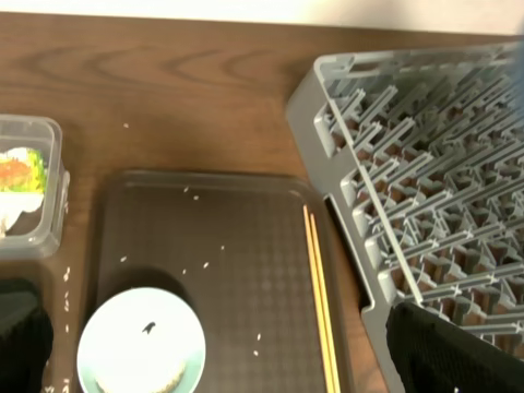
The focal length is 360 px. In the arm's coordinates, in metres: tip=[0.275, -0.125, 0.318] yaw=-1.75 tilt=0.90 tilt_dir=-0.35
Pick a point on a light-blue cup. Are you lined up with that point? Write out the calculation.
Light-blue cup: at (142, 306)
Spot straight below the gripper: (156, 348)
Gap right in the picture ≈ -0.019 m
Gap up in the picture ≈ 0.041 m
Picture right, in the arm's axes = (cos(yaw), sin(yaw)) = (cos(-1.75), sin(-1.75)) = (-0.178, -0.984)
Picture up, in the arm's axes = (-sin(yaw), cos(yaw)) = (0.984, -0.178)
Move = gap right × picture right + gap up × picture up = -0.019 × (-0.178, -0.984) + 0.041 × (0.984, -0.178) = (0.044, 0.011) m
Goal = tip + move = (0.275, -0.125) + (0.044, 0.011) = (0.319, -0.114) m
Distance to move = √(0.044² + 0.011²) = 0.045 m
Lined up (within 0.02 m)? 0.045 ≥ 0.02, so no
